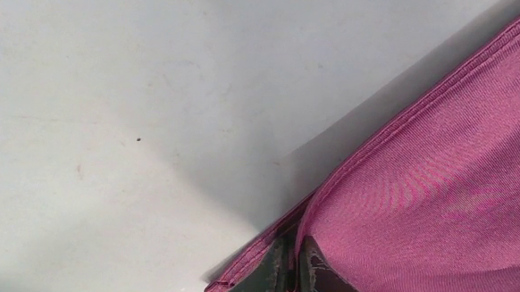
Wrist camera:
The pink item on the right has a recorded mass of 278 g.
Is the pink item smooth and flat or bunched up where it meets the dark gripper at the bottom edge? It is bunched up at the gripper.
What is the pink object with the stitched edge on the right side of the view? A piece of cloth.
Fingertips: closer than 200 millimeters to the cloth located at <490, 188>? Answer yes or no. yes
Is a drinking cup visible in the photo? No, there is none.
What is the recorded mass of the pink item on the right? 278 g
